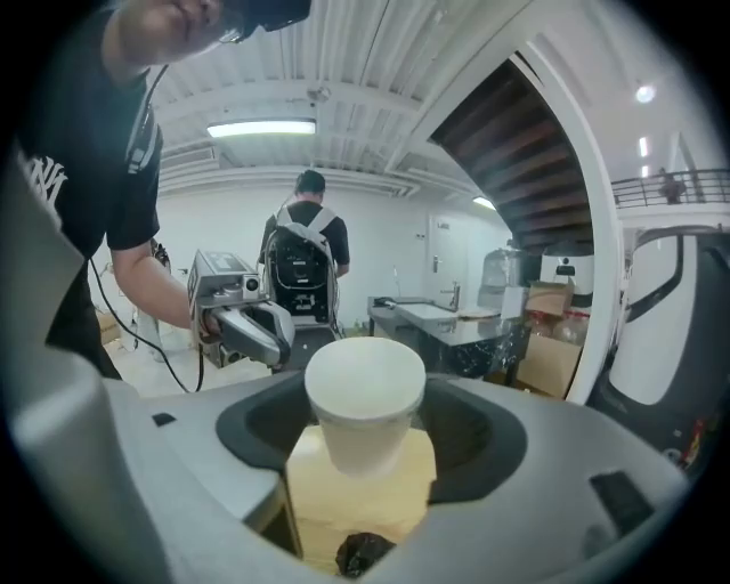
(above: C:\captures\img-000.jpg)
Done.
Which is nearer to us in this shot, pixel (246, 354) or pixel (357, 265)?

Pixel (246, 354)

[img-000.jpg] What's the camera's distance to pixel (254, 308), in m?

Approximately 0.20 m

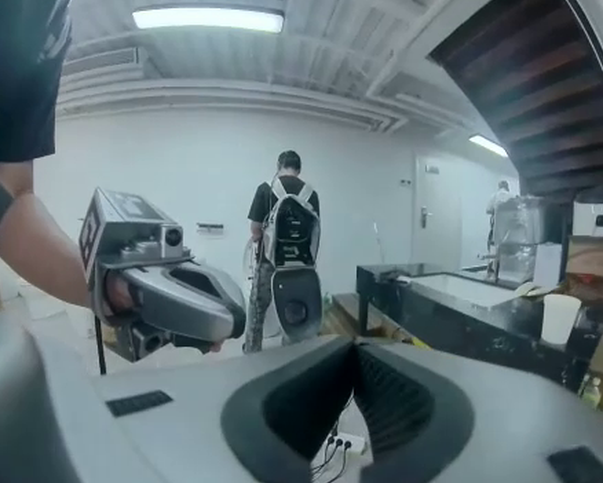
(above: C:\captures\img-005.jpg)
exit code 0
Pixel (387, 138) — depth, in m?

Approximately 2.60 m

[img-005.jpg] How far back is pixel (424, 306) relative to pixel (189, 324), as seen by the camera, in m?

Approximately 0.38 m

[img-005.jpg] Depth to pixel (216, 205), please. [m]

Approximately 2.38 m

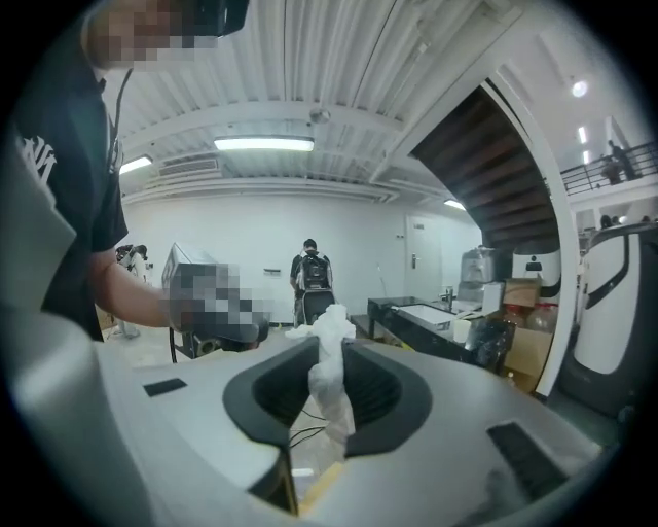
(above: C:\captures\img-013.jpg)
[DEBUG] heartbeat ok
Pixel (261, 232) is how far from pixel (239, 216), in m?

Approximately 0.55 m

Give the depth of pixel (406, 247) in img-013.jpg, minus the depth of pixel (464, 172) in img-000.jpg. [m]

0.88 m

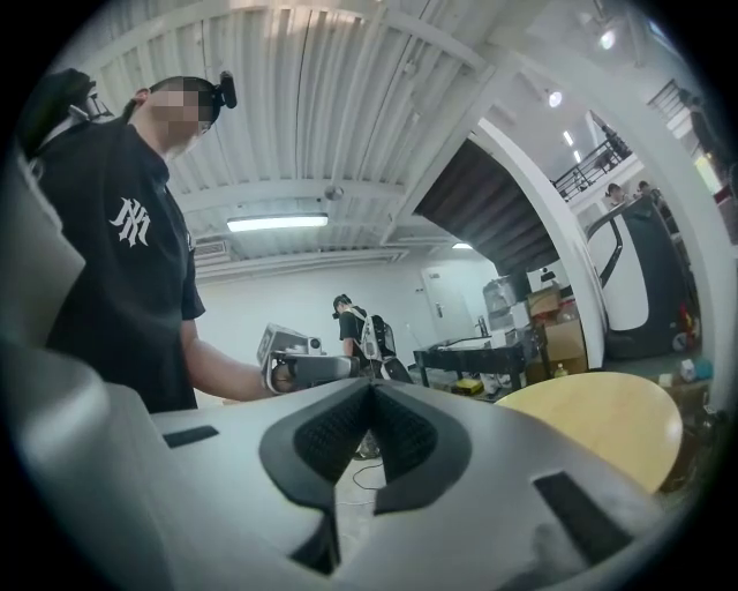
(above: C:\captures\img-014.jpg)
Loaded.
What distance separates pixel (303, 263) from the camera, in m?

Approximately 2.80 m

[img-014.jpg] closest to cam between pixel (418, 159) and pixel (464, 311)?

Pixel (418, 159)

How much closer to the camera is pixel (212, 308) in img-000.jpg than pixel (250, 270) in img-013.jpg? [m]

2.44 m

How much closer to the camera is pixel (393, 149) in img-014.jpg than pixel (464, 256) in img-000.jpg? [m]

1.80 m

